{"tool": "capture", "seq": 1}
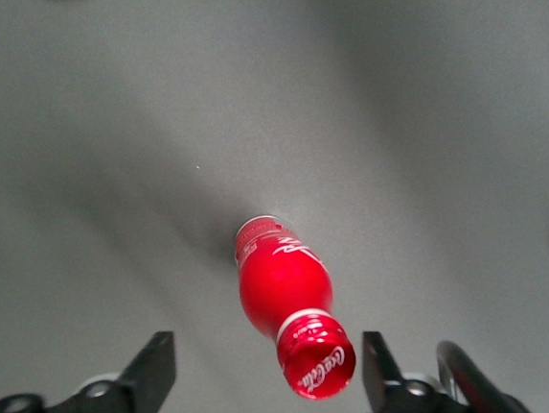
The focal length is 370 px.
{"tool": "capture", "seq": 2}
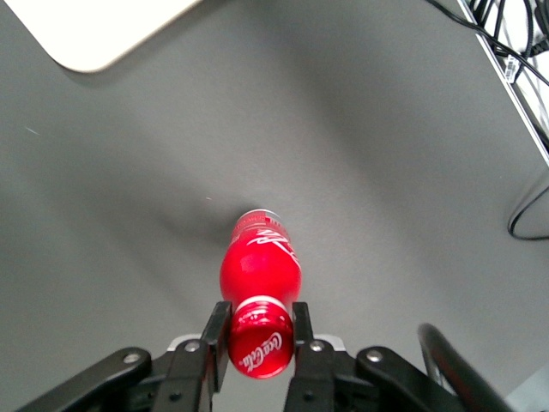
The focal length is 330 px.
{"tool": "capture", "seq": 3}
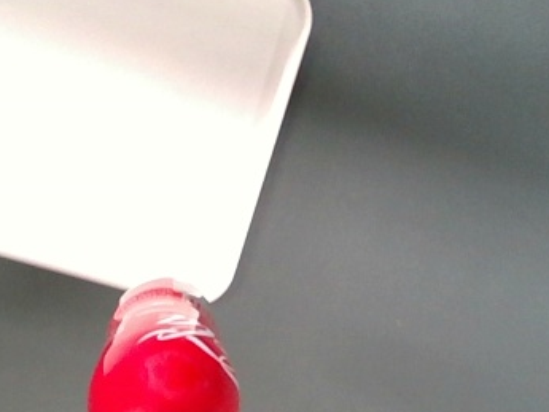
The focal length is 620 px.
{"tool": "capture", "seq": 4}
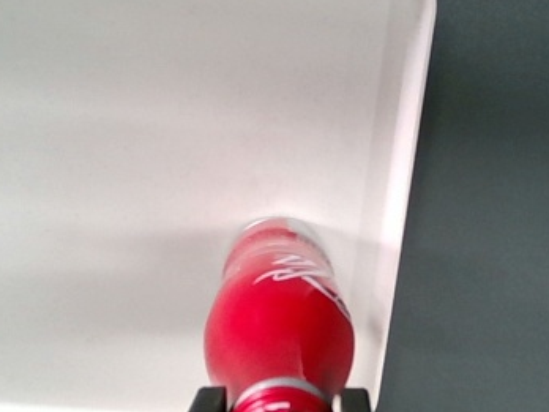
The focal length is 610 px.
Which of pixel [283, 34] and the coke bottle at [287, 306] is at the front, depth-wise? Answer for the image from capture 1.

Closer: the coke bottle at [287, 306]

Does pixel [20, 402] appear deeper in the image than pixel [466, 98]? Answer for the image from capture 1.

no

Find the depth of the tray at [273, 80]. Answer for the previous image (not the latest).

The camera is 49.0 cm from the tray at [273, 80].

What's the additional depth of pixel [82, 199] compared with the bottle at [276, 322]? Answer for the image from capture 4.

Estimated 12.9 cm.

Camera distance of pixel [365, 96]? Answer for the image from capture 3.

It's 50.7 cm away.

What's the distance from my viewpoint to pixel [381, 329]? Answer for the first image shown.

Roughly 33.7 cm.

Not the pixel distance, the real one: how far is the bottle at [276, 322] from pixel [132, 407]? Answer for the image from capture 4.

Close to 17.9 cm.

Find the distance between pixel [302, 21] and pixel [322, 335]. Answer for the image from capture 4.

17.0 cm

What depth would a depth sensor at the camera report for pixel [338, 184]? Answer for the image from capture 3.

I'd estimate 50.9 cm.

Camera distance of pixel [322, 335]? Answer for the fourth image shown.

Maybe 16.8 cm.

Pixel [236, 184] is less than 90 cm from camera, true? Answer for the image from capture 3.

yes

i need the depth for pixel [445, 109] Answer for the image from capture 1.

It's 32.1 cm away.

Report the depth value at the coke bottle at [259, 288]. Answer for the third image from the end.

It's 15.2 cm away.

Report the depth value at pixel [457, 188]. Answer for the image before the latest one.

Somewhere near 52.8 cm.

